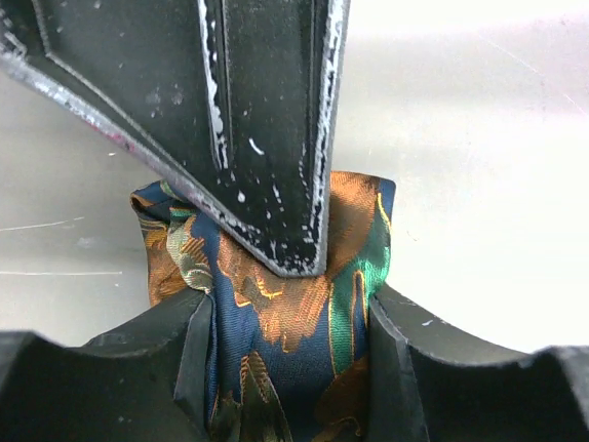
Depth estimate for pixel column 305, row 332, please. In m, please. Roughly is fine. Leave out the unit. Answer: 0.10
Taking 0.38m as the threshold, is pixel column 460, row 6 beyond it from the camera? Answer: no
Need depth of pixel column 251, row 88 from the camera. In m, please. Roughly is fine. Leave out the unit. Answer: 0.08
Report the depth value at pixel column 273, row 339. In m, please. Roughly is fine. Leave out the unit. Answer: 0.10
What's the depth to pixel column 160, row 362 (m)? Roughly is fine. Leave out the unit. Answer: 0.07
